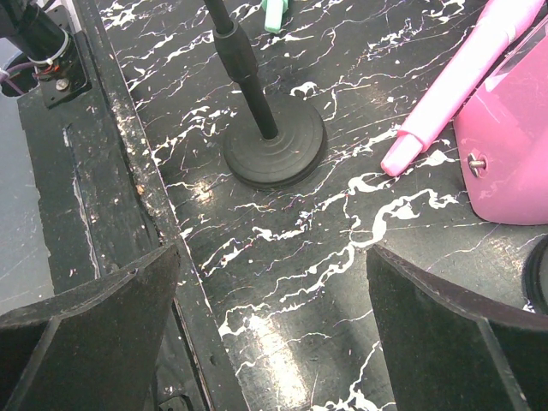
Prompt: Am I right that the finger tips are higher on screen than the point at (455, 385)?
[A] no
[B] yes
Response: B

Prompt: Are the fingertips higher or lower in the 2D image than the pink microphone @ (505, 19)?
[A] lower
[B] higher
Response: A

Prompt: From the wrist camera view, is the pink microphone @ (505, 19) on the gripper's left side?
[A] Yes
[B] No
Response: B

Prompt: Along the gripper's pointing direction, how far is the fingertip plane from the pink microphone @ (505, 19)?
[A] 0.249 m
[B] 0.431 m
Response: A

